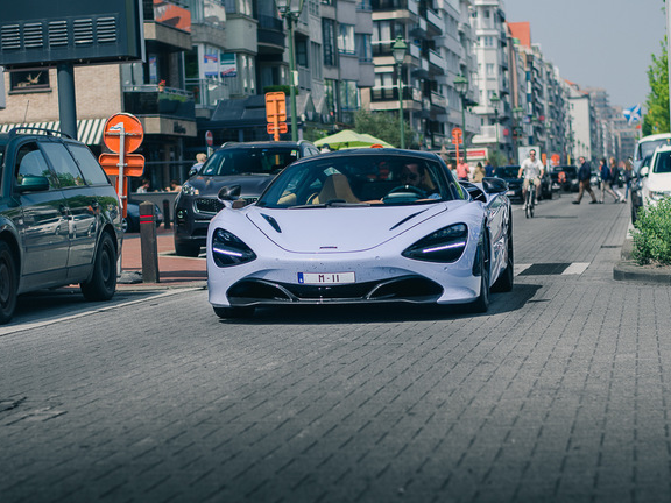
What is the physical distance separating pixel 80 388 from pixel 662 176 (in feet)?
68.3

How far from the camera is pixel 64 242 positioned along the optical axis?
12.0 m

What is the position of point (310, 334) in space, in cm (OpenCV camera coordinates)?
(-18, 60, 913)

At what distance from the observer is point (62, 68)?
1853cm

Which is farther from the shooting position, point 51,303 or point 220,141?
point 220,141

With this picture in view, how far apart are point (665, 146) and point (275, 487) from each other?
24396mm

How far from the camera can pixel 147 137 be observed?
47.3 m

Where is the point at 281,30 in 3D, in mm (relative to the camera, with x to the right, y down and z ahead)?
(-2518, -10260, 58861)

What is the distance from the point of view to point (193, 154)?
52.2m

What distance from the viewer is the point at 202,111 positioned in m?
50.6

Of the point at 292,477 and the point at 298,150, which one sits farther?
the point at 298,150

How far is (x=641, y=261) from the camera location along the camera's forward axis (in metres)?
14.0

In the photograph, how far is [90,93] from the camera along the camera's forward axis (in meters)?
45.1

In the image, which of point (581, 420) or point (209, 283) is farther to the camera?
point (209, 283)

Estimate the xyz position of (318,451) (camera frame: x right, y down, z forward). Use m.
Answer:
(-0.07, 0.82, 5.18)

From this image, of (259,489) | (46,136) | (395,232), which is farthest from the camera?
(46,136)

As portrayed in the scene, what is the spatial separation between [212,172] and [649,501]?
16163 mm

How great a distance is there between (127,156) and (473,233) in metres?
7.72

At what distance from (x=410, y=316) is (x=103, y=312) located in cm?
315

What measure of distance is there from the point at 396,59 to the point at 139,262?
26290 millimetres

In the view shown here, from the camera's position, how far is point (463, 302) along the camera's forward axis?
974cm

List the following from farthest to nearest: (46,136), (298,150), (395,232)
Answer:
(298,150)
(46,136)
(395,232)

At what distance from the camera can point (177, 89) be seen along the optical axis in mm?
48477
